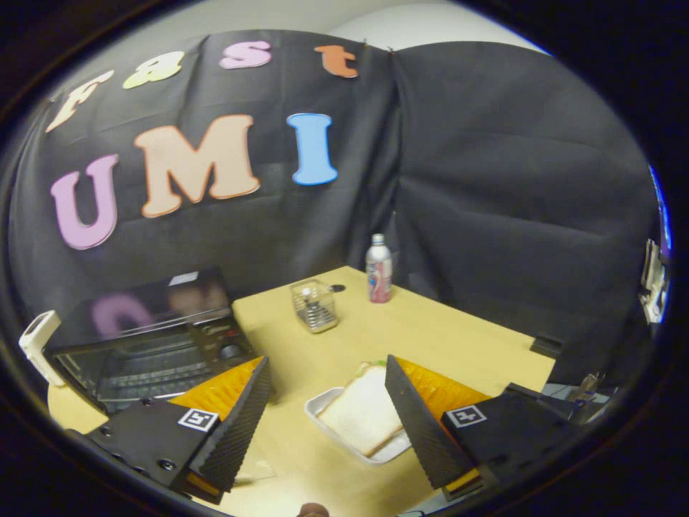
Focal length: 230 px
Operator: Between the white tray at (322, 400) and the light wooden table at (441, 337), which is at greater depth?
Robot: light wooden table
Operator: what is distance of point (421, 266) to the camera
Report lengths in cm. Leave out the unit.
Robot: 102.9
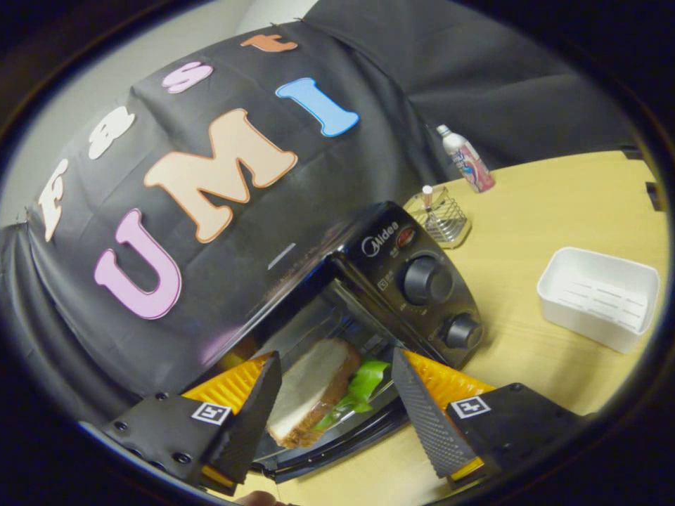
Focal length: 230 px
Operator: Between point (227, 119) and the black toaster oven at (403, 267), which is at greater depth?
Robot: point (227, 119)
Operator: what is distance of the bottle at (466, 158) to the camera
Report lengths in cm. Leave out the unit.
Robot: 39.8
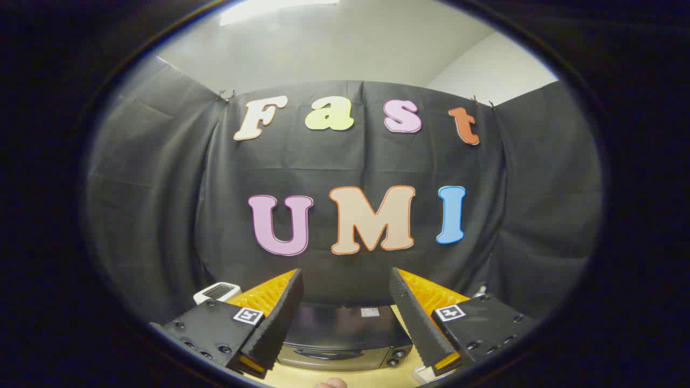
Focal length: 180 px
Operator: what is distance of point (330, 109) to the camera
Report lengths in cm. Leave out the unit.
Robot: 76.8
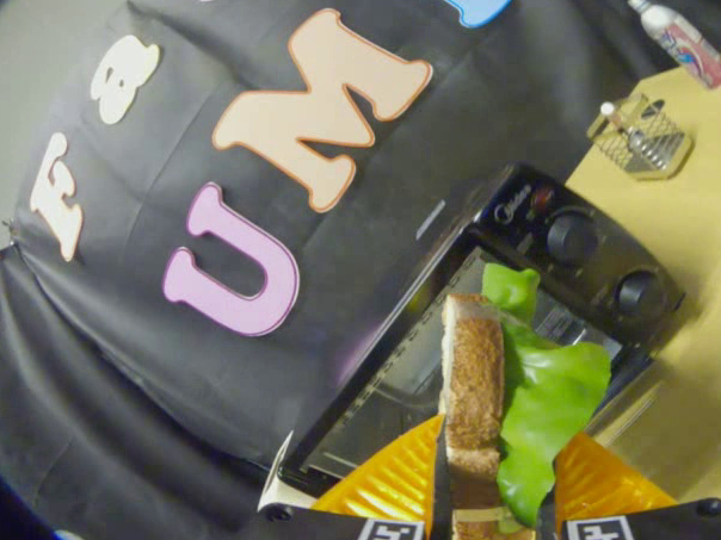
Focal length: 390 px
Operator: what is distance of the orange ribbed plate at (384, 486) to the camera
Report lengths in cm. Leave out the unit.
Robot: 8.9
